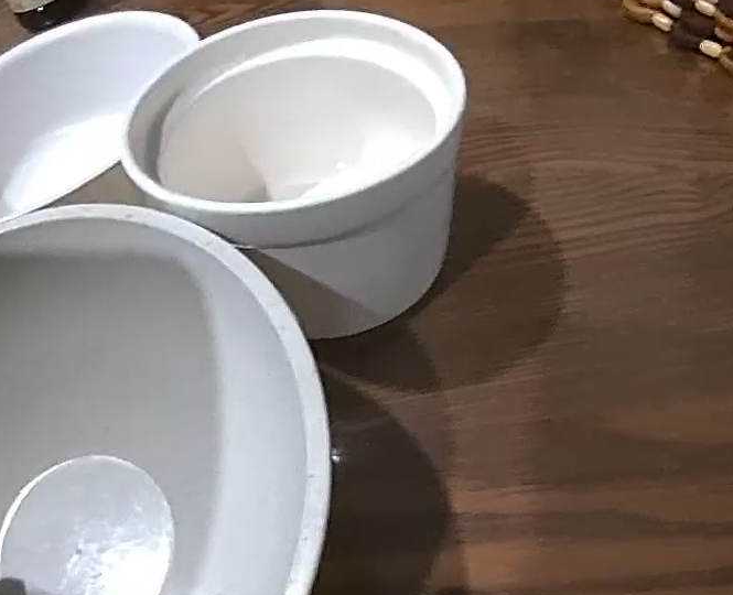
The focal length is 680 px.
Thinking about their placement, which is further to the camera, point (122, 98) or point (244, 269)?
point (122, 98)

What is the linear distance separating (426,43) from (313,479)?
12.0 cm

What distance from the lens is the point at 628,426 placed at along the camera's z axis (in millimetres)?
170

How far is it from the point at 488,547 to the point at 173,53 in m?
0.192

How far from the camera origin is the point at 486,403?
0.582ft

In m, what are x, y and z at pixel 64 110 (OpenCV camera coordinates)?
(-0.119, -0.084, 0.256)

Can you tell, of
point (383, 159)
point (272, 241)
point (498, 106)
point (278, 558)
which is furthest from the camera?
point (498, 106)

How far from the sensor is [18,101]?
0.806ft

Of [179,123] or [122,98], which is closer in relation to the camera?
[179,123]

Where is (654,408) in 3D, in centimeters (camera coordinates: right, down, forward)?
(7.9, 2.5, 17.3)

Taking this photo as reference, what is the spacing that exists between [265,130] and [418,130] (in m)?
0.045

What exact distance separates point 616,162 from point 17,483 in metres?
0.222

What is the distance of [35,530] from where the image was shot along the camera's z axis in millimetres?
160

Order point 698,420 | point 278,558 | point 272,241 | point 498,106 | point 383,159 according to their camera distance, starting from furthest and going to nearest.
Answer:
point 498,106 → point 383,159 → point 698,420 → point 272,241 → point 278,558

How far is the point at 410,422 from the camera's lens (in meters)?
0.176

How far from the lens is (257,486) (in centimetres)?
13.9

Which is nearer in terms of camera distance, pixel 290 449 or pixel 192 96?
pixel 290 449

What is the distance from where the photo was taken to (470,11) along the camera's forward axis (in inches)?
11.85

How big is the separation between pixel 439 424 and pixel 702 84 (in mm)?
202

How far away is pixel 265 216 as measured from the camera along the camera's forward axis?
141 mm

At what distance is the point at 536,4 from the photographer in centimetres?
30.3

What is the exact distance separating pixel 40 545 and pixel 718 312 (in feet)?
0.684

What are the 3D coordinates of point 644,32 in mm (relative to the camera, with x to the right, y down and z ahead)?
(132, -130, 286)
